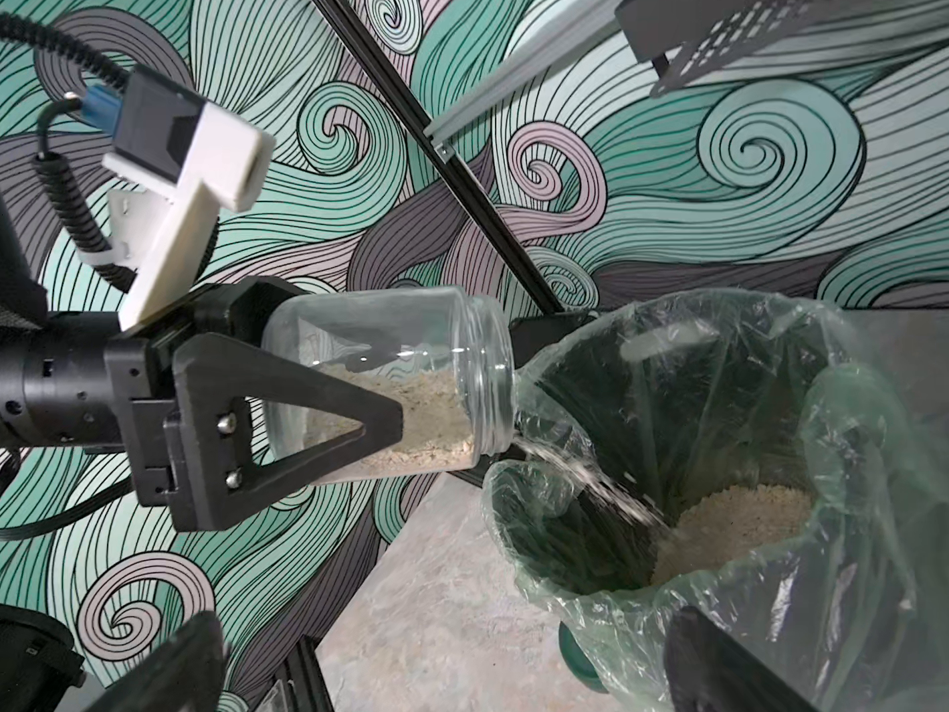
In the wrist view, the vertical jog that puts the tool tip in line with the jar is 1.3 centimetres up.
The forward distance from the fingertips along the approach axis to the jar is 11.4 centimetres.
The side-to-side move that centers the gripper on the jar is 0.7 centimetres left.
